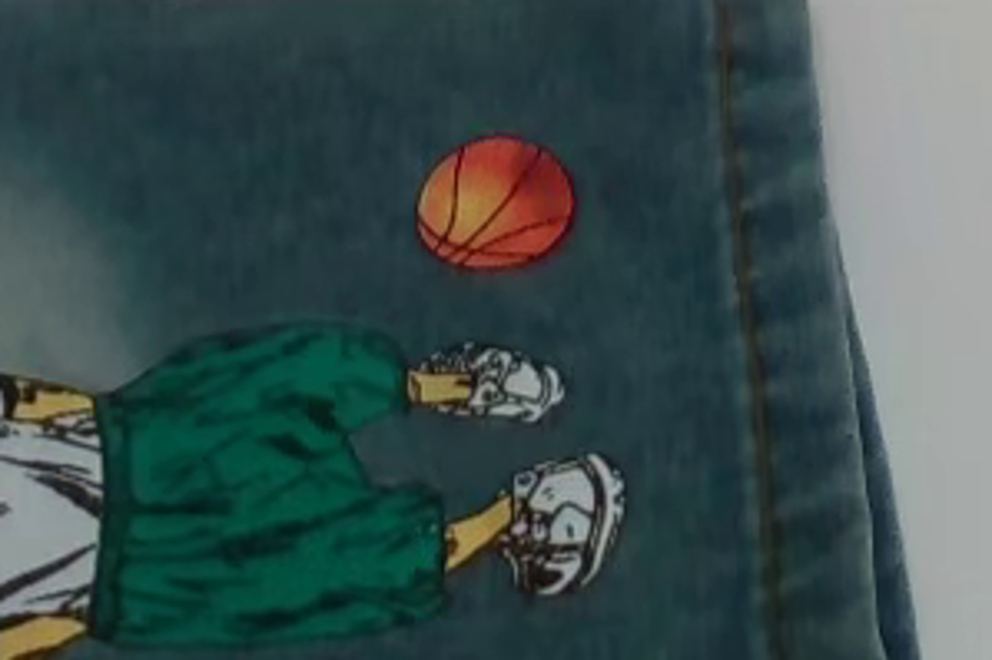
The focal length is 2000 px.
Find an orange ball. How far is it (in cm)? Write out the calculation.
Pixel: (499, 197)
Opposite edges: (419, 203), (572, 203)
Size in the image = 572 - 419 = 153 px
True size: about 2.6 cm
Depth = focal length * true size / size in the image = 2000 * 2.6 / 153 = 34.0 cm
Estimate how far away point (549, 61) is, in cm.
34.8
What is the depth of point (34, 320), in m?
0.339
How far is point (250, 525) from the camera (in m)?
0.317
